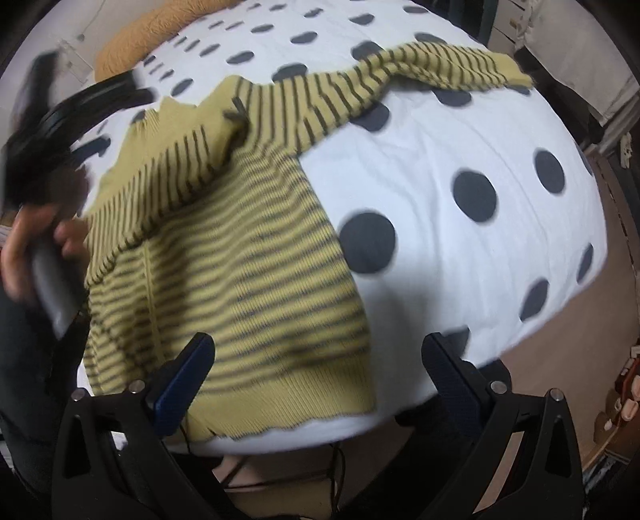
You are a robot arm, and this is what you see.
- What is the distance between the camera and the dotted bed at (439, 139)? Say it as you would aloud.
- Ten inches
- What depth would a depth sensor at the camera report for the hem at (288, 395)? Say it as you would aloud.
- Nine inches
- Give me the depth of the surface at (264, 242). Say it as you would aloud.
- Ten inches
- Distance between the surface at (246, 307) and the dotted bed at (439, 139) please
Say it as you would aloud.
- Twelve inches
